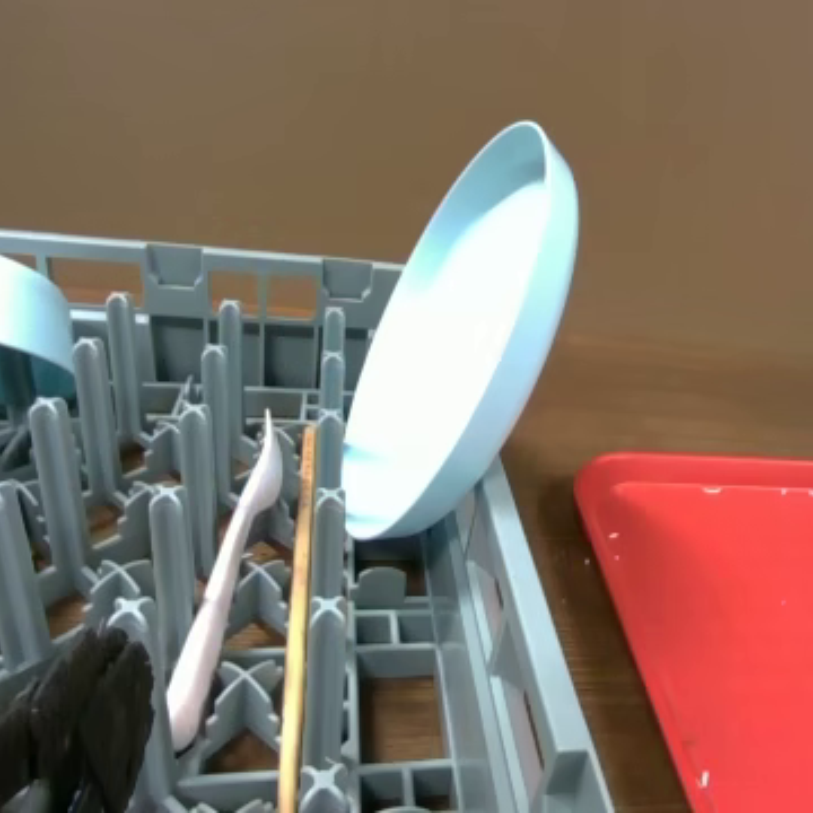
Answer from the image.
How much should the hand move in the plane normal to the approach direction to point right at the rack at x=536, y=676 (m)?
0.009 m to the right; 0.071 m down
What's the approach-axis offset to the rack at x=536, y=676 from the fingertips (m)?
0.067 m
